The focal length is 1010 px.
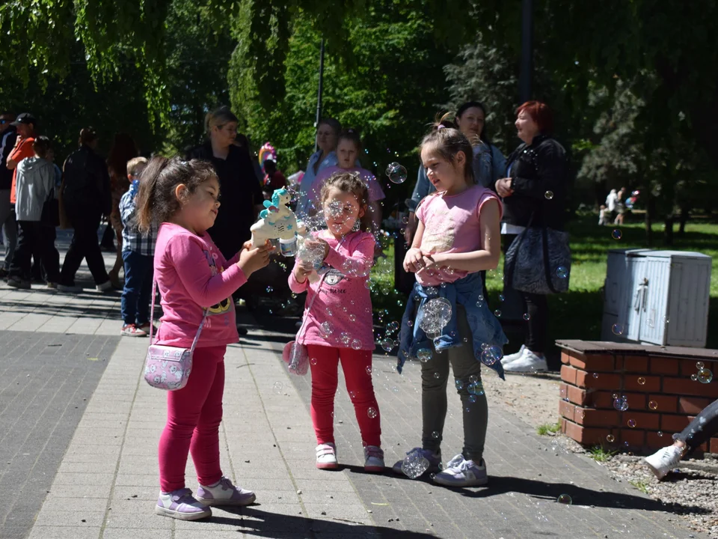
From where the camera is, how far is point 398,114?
1338 inches

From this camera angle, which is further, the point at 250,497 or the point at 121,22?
the point at 121,22

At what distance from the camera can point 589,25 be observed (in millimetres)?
10123

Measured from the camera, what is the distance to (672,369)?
6083 mm

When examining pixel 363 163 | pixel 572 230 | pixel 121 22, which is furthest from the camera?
pixel 572 230

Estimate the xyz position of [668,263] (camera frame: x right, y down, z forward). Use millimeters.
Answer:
(2511, -52, 8199)

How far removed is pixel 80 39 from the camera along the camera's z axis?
43.1 ft

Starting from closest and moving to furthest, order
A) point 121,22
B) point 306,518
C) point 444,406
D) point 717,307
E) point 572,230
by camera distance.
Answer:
point 306,518
point 444,406
point 121,22
point 717,307
point 572,230

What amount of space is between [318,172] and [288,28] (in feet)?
11.6

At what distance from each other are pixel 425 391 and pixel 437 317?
0.52 meters

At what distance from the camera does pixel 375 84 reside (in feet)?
112

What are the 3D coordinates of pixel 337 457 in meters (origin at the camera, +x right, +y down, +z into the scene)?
(-0.12, 1.06, 5.73)

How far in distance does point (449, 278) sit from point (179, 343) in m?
1.51

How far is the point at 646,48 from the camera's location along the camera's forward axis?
30.0 ft

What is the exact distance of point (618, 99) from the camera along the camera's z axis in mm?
41325

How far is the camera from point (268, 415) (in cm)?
666

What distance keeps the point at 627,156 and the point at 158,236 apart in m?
44.3

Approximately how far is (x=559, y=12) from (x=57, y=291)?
24.2 feet

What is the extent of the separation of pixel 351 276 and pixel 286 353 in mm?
576

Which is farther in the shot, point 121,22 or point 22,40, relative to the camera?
point 22,40

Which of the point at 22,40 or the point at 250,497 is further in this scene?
the point at 22,40

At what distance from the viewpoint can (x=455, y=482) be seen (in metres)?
5.23

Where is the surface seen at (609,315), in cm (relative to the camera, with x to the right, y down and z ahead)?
(228, 42, 917)
